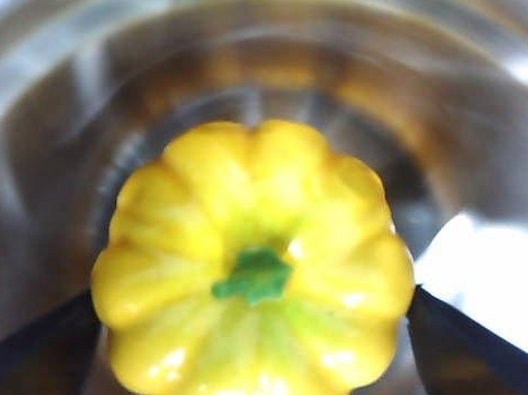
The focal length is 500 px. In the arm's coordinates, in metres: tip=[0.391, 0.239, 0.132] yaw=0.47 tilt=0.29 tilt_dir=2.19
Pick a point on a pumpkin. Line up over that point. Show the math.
Pumpkin: pixel (252, 277)
Where the gripper would land: (257, 304)
Offset right in the image ≈ 0.000 m
Offset up in the image ≈ 0.013 m
Image right, in the arm's axes = (cos(yaw), sin(yaw)) = (cos(0.47), sin(0.47)) = (0.892, 0.453)
Image up, in the arm's axes = (-sin(yaw), cos(yaw)) = (-0.453, 0.892)
Move = offset right × image right + offset up × image up = 0.000 × (0.892, 0.453) + 0.013 × (-0.453, 0.892) = (-0.006, 0.012) m
New position = tip + move = (0.391, 0.239) + (-0.006, 0.012) = (0.385, 0.251) m
Distance to move = √((-0.006)² + 0.012²) = 0.013 m
Lined up before the move (within 0.02 m)? 0.013 < 0.02, so yes
